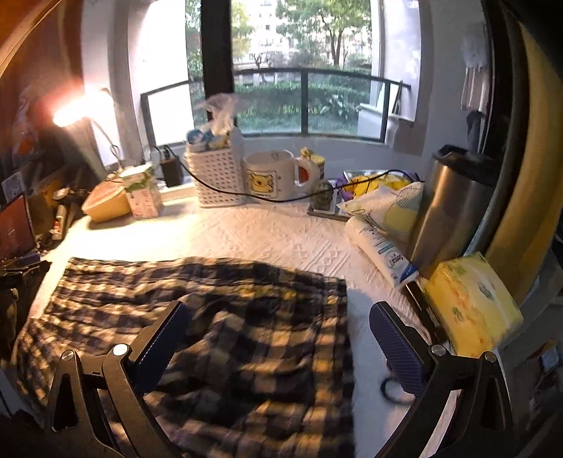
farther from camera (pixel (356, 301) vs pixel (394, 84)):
pixel (394, 84)
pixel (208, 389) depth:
0.140 m
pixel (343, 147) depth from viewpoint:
1.802 m
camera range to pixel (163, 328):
0.079 m
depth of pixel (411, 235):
0.249 m
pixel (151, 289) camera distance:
0.227 m
